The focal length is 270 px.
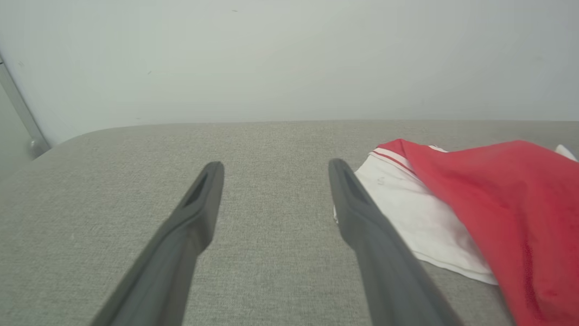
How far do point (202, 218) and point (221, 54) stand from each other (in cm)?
55.3

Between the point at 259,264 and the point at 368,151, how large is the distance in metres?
0.205

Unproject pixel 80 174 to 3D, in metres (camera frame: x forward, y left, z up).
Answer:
(0.326, 0.261, -0.014)

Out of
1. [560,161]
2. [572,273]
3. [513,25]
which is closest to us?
[572,273]

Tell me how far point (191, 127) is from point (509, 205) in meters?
0.412

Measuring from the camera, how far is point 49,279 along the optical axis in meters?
0.204

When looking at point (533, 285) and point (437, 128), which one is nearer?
point (533, 285)

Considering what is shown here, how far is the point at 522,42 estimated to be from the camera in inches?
20.74

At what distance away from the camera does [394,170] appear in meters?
0.301

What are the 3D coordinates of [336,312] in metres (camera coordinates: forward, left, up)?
(0.181, -0.031, -0.100)

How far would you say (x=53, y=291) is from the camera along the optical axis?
197mm

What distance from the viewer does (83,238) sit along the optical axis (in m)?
0.237

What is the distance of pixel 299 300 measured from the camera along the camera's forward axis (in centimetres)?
18.8

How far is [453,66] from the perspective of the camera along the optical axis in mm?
559

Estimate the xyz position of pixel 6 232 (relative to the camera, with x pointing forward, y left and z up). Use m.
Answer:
(0.248, 0.277, -0.069)

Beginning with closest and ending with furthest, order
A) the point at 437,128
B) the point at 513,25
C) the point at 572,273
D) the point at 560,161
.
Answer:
the point at 572,273 → the point at 560,161 → the point at 437,128 → the point at 513,25

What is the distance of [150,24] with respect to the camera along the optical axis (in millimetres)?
526

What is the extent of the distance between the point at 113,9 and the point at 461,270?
2.299ft

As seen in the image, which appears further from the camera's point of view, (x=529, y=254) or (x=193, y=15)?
(x=193, y=15)

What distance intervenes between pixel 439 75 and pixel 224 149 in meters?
0.499

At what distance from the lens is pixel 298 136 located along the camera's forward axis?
38.9 cm

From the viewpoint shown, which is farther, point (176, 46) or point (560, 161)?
point (176, 46)

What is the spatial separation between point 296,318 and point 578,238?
200mm
